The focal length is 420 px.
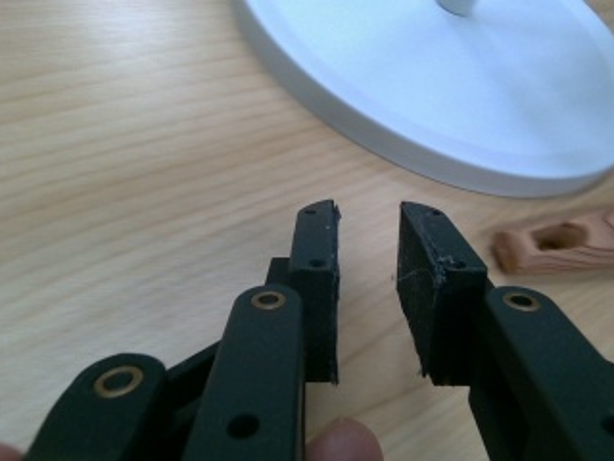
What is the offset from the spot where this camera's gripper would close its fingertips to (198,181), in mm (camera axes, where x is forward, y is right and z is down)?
(11, -47, -22)

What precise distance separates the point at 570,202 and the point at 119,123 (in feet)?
0.543

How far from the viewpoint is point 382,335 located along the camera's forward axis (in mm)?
113

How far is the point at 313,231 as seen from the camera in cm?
8.6

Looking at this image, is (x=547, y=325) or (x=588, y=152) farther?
(x=588, y=152)

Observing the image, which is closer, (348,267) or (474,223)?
(348,267)

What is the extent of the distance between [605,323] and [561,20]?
0.571 feet

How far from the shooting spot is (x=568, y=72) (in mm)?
193

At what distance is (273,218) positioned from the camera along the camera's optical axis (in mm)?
123

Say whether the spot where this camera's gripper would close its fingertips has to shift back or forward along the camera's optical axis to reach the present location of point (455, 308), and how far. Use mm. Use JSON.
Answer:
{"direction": "back", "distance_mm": 39}

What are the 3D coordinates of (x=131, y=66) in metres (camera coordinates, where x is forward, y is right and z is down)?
(0.140, -0.058, -0.054)

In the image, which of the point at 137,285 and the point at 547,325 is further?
the point at 137,285

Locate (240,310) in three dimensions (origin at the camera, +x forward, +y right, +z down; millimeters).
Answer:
(69, -11, 13)

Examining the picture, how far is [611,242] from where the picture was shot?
131mm

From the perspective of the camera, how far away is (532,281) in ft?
0.444

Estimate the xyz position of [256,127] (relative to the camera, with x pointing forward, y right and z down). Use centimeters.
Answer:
(13.9, -1.7, -3.4)

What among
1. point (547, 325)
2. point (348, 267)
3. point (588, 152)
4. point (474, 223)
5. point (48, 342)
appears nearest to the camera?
point (547, 325)

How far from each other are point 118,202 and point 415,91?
0.110m

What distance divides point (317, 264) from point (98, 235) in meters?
0.064

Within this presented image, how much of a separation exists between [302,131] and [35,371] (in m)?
0.100

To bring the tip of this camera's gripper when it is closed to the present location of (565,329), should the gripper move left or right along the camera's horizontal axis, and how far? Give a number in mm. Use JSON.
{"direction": "right", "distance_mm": 25}

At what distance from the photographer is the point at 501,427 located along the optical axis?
0.065 meters

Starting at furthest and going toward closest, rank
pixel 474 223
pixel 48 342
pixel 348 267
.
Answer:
pixel 474 223 → pixel 348 267 → pixel 48 342

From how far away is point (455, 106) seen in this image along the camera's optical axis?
0.157 m

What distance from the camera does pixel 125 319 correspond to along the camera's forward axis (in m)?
0.099

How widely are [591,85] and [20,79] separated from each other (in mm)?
232

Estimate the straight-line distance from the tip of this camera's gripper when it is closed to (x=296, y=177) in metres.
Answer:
0.036
